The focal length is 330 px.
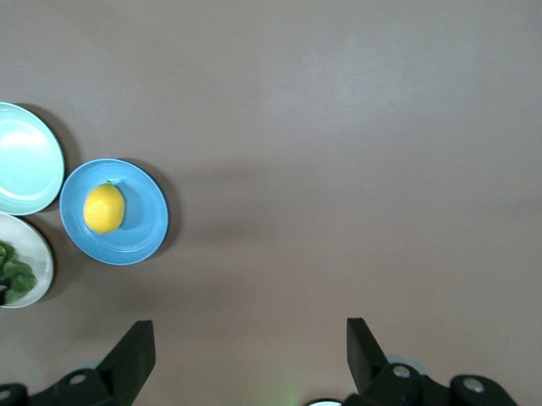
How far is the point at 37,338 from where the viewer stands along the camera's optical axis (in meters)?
0.683

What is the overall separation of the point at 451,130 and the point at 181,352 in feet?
2.160

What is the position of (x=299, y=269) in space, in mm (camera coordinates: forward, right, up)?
(612, 49, -121)

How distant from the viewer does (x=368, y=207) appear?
57.7 centimetres

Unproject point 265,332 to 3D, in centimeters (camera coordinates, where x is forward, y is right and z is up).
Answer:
(64.8, -1.5, -25.5)

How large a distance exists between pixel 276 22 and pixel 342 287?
47.3 centimetres

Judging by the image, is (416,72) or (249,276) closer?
(416,72)

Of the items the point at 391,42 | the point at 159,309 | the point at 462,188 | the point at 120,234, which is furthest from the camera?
the point at 159,309

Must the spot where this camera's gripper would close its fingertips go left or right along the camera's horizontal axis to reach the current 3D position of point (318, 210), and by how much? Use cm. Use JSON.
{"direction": "right", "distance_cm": 9.1}

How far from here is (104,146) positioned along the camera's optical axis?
0.579 m

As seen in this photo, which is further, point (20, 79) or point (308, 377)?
point (308, 377)

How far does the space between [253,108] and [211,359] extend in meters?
0.505

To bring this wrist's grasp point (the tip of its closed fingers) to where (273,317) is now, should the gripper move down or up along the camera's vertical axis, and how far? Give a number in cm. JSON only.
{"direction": "down", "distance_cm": 16.1}

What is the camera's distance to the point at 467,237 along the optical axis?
579mm

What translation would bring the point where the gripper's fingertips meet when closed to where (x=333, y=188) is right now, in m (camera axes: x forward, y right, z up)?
(0.409, 0.116, 0.088)

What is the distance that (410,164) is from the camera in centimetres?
55.6

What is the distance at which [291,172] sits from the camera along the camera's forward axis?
571 mm

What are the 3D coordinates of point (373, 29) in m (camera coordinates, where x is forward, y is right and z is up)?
(0.511, 0.157, 0.276)

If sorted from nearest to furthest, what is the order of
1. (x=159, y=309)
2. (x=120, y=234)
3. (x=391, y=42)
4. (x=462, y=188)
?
(x=391, y=42) < (x=462, y=188) < (x=120, y=234) < (x=159, y=309)

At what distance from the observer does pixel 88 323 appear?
66.7 cm

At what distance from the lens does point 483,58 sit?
51.1 cm

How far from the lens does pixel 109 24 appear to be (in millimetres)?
532

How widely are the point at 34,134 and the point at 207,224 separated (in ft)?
1.120

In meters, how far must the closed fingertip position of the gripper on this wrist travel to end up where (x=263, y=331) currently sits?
0.521

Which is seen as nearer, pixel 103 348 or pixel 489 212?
pixel 489 212

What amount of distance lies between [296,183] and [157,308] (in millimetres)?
373

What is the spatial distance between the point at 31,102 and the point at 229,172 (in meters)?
0.368
